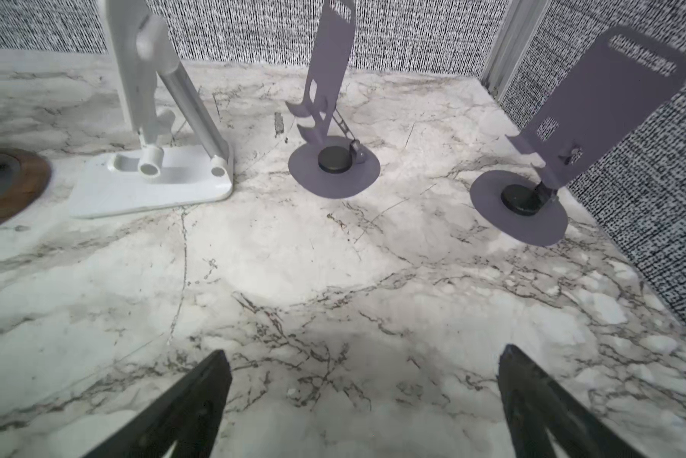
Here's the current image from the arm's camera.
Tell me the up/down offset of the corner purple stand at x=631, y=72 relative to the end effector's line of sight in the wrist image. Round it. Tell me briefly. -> 9 cm up in the tool frame.
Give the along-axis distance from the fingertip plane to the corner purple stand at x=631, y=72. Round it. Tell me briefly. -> About 10 cm, forward only.
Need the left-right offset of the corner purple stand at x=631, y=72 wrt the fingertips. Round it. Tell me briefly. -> Close to 16 cm to the right.
